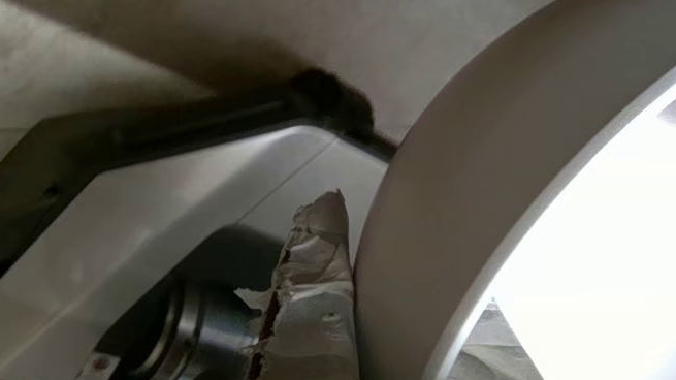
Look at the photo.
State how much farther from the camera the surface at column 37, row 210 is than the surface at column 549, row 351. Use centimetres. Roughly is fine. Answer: Approx. 31 cm
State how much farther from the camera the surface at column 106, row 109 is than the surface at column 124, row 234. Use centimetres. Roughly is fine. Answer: Approx. 20 cm
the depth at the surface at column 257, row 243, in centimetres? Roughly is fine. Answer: Approx. 50 cm
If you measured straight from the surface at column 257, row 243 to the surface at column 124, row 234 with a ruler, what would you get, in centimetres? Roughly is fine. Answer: Approx. 10 cm
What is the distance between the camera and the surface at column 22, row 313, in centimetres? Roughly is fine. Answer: Approx. 47 cm
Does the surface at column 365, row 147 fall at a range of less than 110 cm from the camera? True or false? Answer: True
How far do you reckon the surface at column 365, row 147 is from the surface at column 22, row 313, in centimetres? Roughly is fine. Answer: Approx. 27 cm
